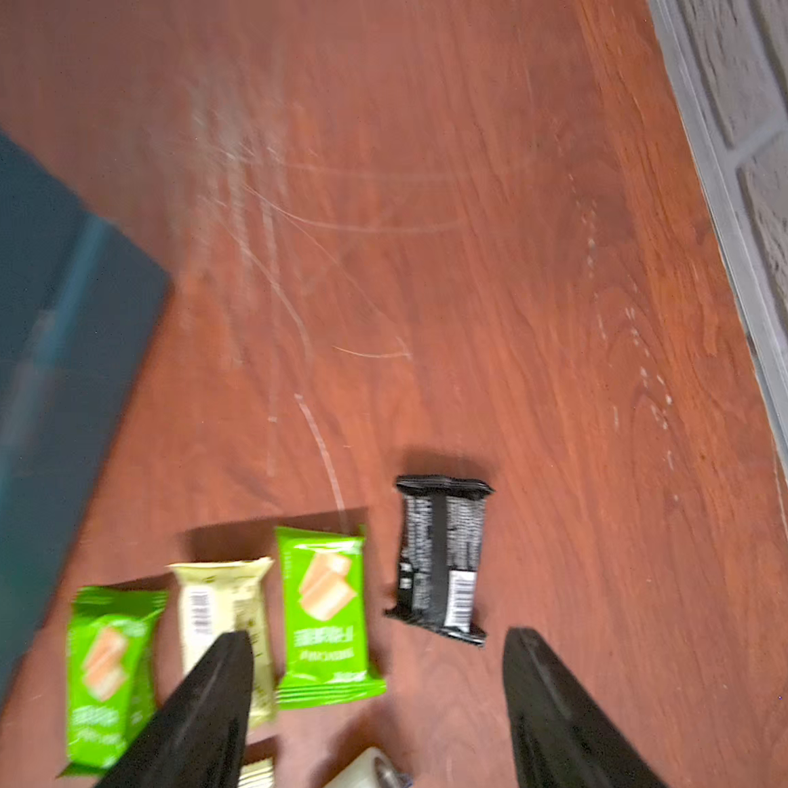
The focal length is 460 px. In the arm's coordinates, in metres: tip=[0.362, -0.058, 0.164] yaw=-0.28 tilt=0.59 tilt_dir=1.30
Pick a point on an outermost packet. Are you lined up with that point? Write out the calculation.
Outermost packet: at (444, 557)
Going straight down, the gripper lands at: (388, 540)
Offset right in the picture ≈ 0.028 m
Offset up in the picture ≈ -0.004 m
Picture right, in the arm's axes = (cos(yaw), sin(yaw)) = (cos(-0.28), sin(-0.28)) = (0.961, -0.276)
Picture up, in the arm's axes = (-sin(yaw), cos(yaw)) = (0.276, 0.961)
Move = offset right × picture right + offset up × picture up = 0.028 × (0.961, -0.276) + (-0.004) × (0.276, 0.961) = (0.026, -0.012) m
New position = tip + move = (0.362, -0.058) + (0.026, -0.012) = (0.388, -0.070) m
Length of the move = √(0.026² + (-0.012)²) = 0.029 m
Lined up (within 0.02 m)? 0.029 ≥ 0.02, so no
